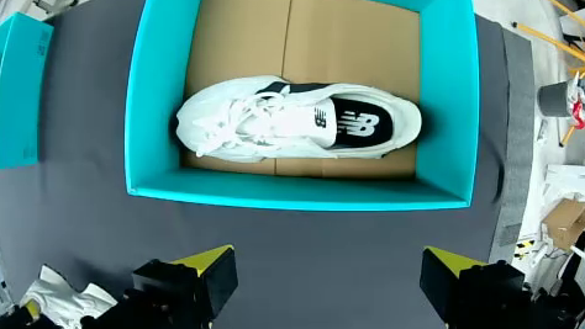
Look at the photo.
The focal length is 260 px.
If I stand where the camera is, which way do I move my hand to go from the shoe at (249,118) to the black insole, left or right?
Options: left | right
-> right
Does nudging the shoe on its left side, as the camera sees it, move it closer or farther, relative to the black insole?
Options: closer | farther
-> closer
